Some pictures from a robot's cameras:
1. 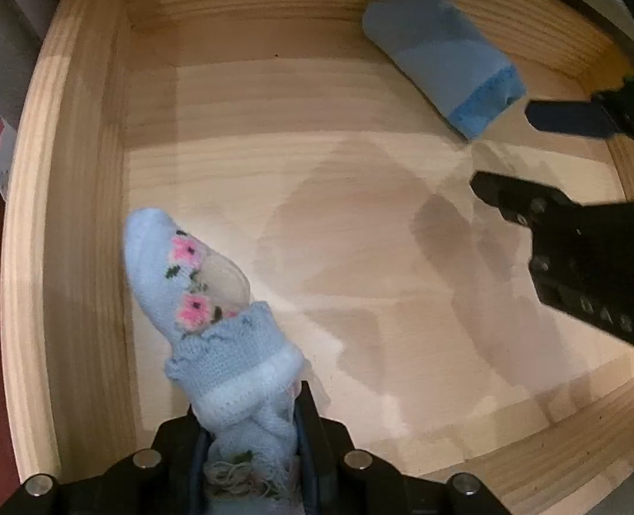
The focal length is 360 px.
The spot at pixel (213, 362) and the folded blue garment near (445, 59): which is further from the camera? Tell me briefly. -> Looks like the folded blue garment near (445, 59).
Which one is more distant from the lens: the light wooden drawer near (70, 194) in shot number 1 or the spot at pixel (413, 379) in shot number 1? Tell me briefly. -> The spot at pixel (413, 379) in shot number 1, by depth.
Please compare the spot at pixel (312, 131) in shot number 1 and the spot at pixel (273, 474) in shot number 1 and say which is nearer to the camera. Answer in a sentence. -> The spot at pixel (273, 474) in shot number 1 is closer.
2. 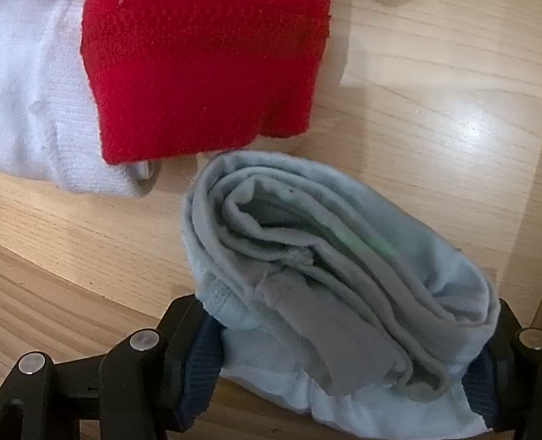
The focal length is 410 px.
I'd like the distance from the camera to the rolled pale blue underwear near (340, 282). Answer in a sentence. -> It's roughly 0.080 m from the lens.
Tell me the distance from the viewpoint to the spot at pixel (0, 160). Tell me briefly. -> Around 0.098 m.
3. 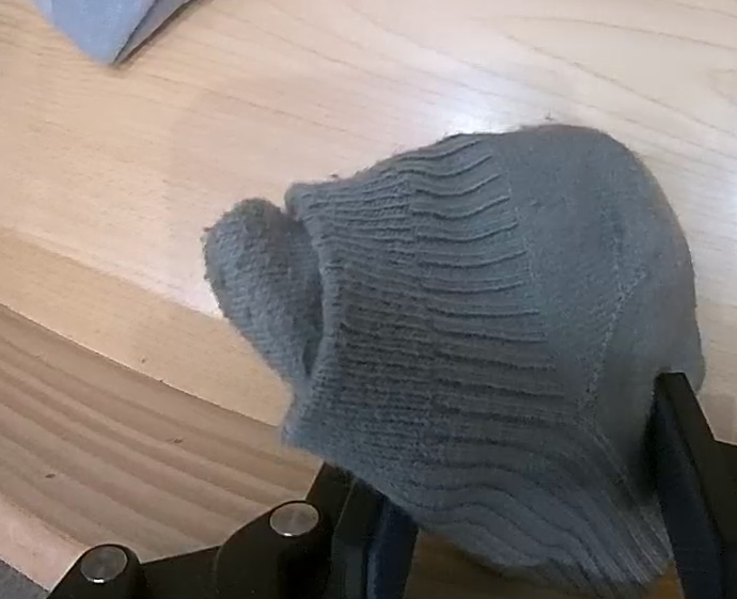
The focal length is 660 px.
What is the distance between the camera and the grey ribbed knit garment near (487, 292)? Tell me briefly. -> Close to 0.092 m.
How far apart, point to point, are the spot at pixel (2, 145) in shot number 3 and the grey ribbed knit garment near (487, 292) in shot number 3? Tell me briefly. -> Approximately 0.187 m.
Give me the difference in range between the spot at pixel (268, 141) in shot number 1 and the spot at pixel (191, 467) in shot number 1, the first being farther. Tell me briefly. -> 0.091 m more distance.
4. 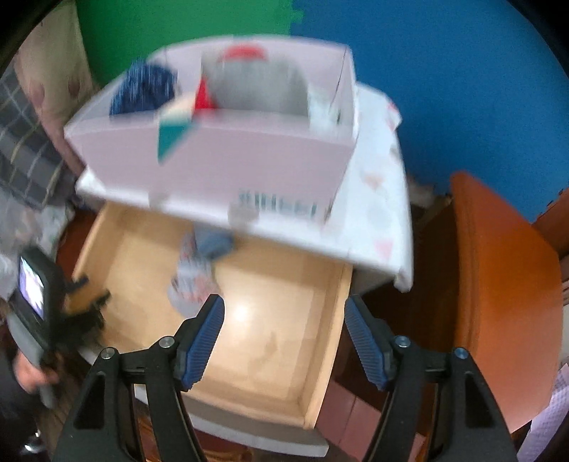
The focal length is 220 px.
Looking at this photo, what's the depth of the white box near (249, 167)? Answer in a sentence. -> That's 0.148 m.
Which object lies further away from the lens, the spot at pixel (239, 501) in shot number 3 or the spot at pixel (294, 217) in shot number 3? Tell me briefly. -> Looks like the spot at pixel (239, 501) in shot number 3.
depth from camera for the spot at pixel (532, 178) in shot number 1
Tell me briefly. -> Close to 0.191 m.
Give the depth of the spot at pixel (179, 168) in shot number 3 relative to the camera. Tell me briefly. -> Roughly 0.178 m from the viewpoint.
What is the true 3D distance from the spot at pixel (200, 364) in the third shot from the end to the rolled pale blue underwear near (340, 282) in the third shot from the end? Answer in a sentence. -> It's about 0.034 m.
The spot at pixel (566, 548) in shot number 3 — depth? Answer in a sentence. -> It's roughly 0.101 m from the lens.
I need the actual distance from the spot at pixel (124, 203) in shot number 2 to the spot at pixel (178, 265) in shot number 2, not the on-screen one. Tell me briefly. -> Around 0.029 m.
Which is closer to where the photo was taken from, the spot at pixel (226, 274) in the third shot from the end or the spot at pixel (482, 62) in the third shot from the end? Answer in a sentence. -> It's the spot at pixel (226, 274) in the third shot from the end.
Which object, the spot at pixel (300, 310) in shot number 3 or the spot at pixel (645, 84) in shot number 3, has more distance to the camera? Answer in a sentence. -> That would be the spot at pixel (645, 84) in shot number 3.
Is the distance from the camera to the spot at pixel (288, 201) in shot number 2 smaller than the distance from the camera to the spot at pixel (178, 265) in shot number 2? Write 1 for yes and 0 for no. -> 1
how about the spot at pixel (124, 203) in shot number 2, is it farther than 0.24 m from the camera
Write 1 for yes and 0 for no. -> 0
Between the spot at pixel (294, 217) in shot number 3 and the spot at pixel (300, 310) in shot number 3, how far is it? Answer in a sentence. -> The distance is about 0.014 m.
